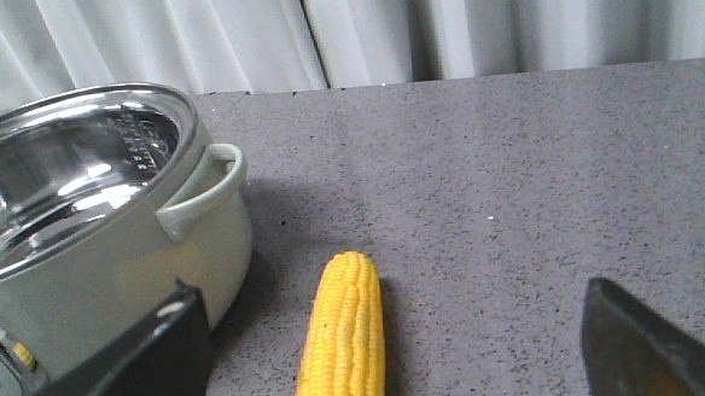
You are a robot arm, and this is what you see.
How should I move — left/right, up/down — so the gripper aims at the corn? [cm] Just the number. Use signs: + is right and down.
(-2.5, +14.4)

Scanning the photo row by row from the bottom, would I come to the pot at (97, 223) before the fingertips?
no

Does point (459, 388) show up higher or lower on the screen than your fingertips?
lower

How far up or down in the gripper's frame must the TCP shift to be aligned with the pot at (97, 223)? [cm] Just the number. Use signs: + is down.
+7.3

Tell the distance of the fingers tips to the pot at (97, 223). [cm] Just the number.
26.0

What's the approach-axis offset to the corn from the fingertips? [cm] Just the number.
16.5

